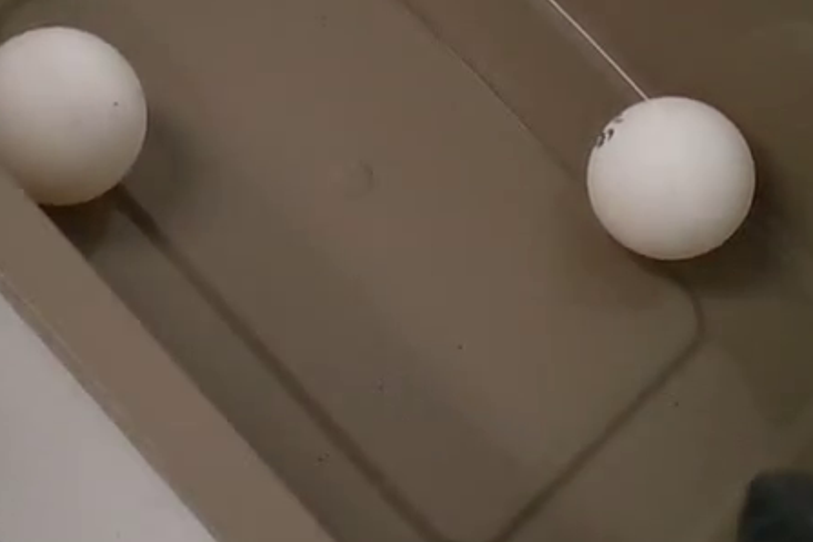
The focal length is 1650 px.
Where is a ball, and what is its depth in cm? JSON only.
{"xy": [59, 120], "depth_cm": 35.4}
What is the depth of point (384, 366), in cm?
38.8
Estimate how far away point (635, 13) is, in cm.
43.4
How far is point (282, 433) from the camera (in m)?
0.374
